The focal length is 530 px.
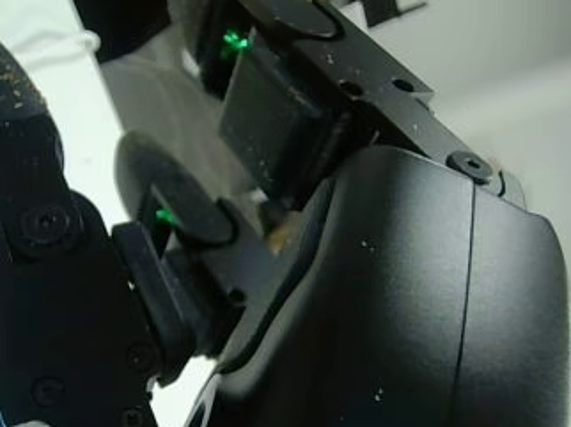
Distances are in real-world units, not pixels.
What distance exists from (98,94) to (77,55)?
0.04m

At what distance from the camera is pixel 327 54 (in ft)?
0.34

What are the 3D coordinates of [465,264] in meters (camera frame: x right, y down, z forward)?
(0.022, 0.007, 0.070)

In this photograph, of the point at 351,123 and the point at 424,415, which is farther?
the point at 351,123

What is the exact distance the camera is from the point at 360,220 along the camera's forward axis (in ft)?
0.23

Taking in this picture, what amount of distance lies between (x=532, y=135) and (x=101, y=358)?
11.915 feet

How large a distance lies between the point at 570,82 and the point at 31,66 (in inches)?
136.89

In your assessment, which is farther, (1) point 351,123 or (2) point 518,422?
(1) point 351,123

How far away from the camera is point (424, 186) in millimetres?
76

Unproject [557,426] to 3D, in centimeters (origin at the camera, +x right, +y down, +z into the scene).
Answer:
(2.9, 2.3, 6.0)

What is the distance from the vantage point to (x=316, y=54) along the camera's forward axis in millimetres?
102

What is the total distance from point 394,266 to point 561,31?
389.7 centimetres

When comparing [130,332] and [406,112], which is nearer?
[130,332]

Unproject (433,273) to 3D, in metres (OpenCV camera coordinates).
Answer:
(0.017, 0.007, 0.067)

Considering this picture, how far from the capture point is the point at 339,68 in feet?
0.33

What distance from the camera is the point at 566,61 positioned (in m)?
3.48

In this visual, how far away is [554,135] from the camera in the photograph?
10.998ft

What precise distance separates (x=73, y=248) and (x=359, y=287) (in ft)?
0.14

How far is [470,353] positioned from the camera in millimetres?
62

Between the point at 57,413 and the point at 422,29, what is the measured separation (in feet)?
12.79

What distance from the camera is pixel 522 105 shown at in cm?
341.5
